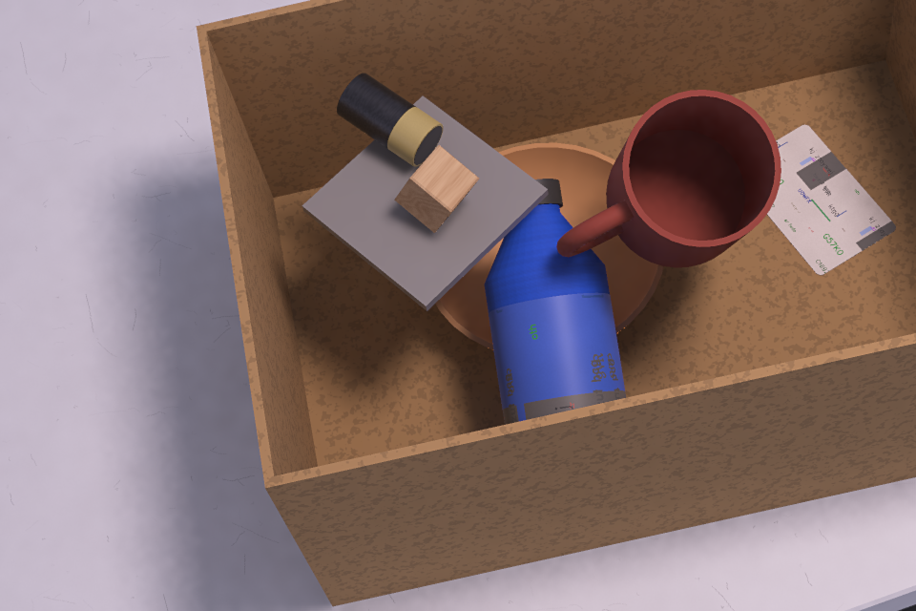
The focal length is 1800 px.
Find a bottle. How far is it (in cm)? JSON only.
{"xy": [551, 320], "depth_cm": 90.0}
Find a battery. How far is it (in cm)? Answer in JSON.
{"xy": [389, 119], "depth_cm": 91.3}
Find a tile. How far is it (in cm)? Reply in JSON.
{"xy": [403, 236], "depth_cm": 91.2}
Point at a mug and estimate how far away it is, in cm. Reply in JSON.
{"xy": [686, 181], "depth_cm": 93.8}
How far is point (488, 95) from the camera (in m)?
1.019
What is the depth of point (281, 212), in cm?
106.4
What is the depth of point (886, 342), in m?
0.799
